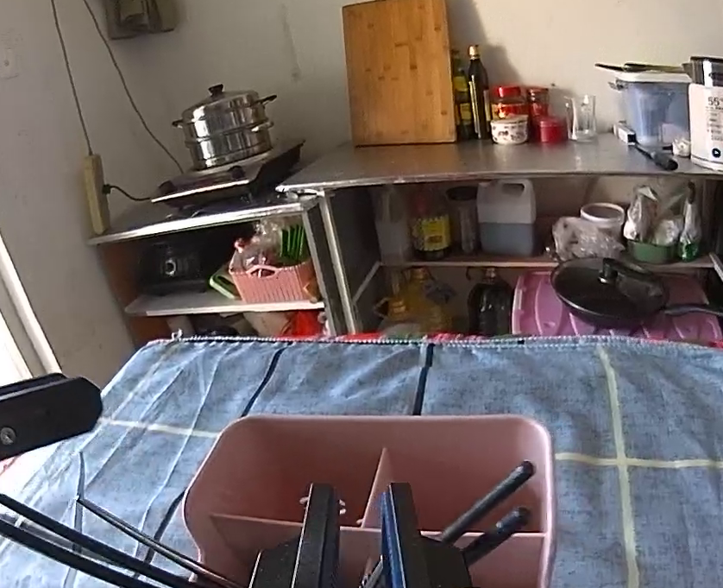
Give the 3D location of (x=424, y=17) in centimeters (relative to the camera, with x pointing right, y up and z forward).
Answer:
(17.1, 77.0, 132.4)

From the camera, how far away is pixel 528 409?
1.357ft

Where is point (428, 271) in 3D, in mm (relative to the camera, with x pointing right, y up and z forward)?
(199, 69, 1582)

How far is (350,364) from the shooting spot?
52.0cm

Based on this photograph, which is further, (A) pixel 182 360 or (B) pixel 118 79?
(B) pixel 118 79

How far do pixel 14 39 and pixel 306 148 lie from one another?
3.175 feet

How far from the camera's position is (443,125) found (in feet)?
4.631

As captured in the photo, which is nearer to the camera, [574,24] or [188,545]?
[188,545]

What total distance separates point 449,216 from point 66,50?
1.238 m

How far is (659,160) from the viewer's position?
97.4 centimetres

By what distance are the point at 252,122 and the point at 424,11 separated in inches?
22.15

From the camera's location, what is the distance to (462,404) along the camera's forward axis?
43.4 centimetres

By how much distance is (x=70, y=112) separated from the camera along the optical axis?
4.339ft

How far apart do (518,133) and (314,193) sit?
0.548m

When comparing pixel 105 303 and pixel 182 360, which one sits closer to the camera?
pixel 182 360

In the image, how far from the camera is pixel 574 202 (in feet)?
4.774

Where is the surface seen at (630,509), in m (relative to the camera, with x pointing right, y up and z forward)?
(0.181, -0.138, 0.300)

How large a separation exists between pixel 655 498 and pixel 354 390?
27.7cm

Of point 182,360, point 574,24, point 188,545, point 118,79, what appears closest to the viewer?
point 188,545

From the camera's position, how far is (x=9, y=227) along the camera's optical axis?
1170 millimetres

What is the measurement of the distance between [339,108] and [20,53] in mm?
965

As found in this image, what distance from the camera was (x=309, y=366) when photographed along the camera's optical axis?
1.736 ft

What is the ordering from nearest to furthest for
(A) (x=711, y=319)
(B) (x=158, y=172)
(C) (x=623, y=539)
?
(C) (x=623, y=539) < (A) (x=711, y=319) < (B) (x=158, y=172)
